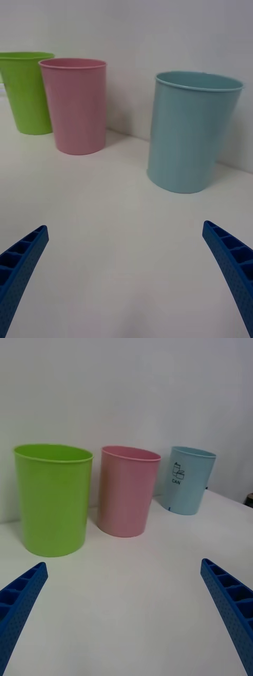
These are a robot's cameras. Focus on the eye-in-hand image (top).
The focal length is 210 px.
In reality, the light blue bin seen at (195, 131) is 14.3 centimetres wide.
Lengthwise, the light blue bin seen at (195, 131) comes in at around 26.5 centimetres.
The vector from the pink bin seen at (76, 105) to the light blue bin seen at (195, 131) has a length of 28.6 centimetres.
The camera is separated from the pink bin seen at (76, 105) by 49.4 centimetres.
